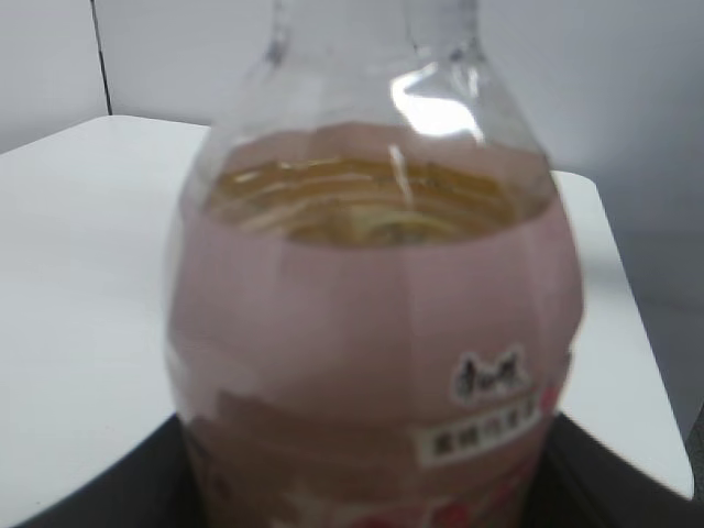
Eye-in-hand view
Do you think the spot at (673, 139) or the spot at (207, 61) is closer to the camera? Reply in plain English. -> The closer one is the spot at (673, 139).
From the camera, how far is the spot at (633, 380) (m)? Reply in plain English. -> About 0.26 m.
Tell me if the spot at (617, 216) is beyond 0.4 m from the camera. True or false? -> true
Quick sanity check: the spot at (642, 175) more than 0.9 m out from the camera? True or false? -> false
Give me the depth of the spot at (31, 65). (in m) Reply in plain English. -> I'd say 0.51 m.
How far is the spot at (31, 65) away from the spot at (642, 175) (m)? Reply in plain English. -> Roughly 0.57 m in a straight line.
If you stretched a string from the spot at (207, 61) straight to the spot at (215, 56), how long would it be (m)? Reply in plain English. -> Somewhere around 0.01 m.
